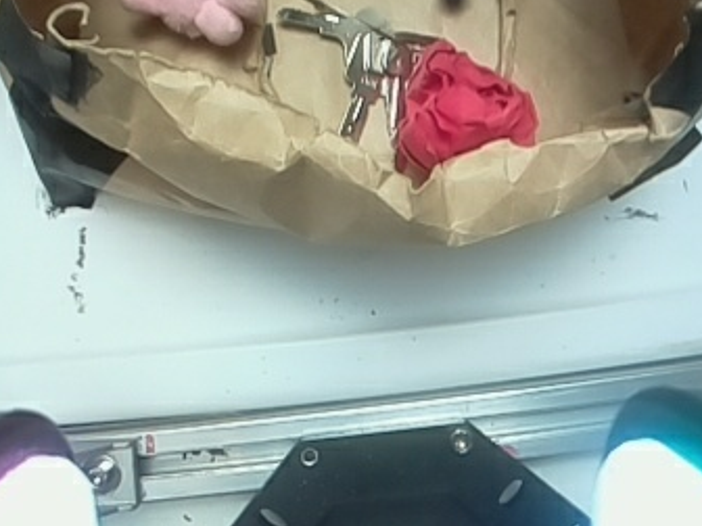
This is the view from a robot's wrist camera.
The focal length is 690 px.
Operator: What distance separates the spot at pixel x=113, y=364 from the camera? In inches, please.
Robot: Depth: 11.3 inches.
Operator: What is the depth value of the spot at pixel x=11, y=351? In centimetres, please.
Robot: It's 28.5 centimetres away.
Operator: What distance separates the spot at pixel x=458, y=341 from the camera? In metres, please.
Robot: Maybe 0.294 metres.
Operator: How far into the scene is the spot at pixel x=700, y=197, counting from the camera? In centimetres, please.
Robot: Looks like 30.0 centimetres.
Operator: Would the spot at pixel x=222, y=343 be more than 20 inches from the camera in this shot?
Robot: no
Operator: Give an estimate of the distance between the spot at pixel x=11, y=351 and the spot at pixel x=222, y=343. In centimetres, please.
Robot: Just about 8.9 centimetres.
